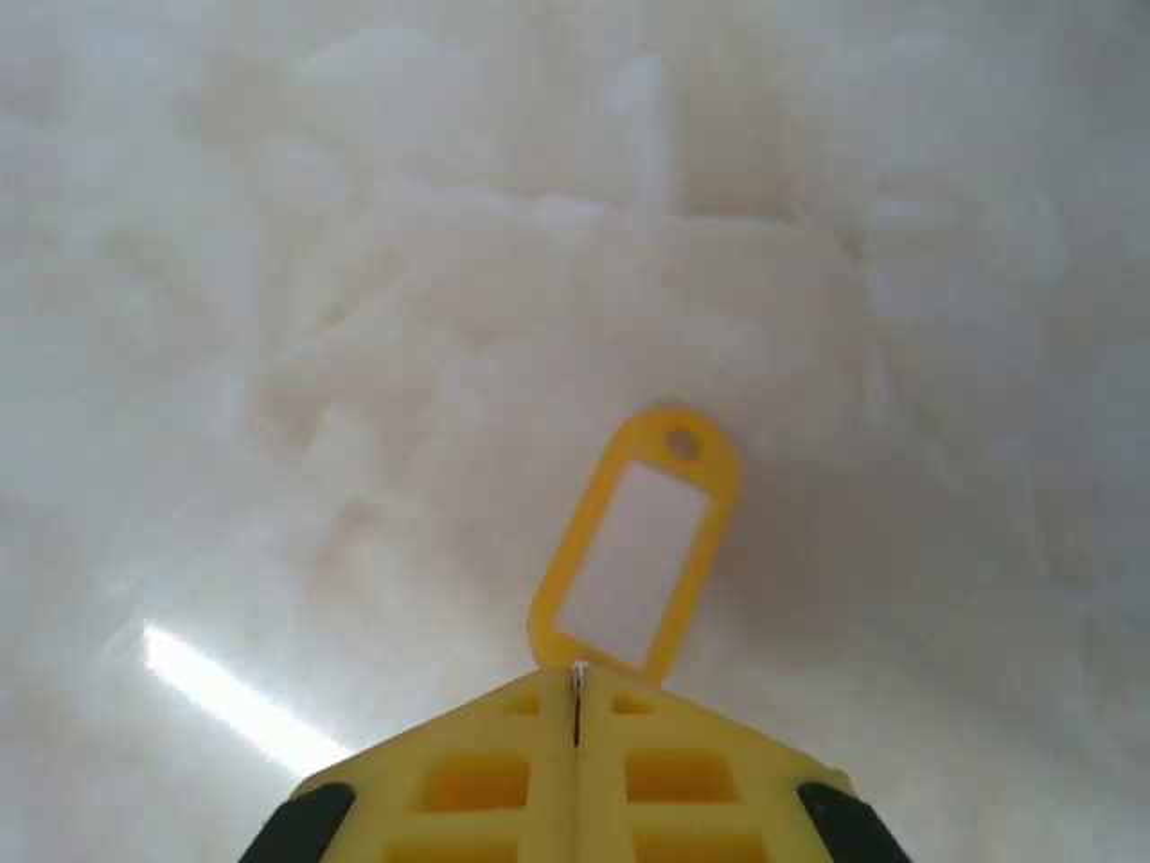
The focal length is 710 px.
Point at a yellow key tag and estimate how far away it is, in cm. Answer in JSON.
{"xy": [620, 588], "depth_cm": 12.0}
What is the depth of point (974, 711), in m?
0.121
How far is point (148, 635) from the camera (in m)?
0.125
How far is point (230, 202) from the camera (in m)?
0.119
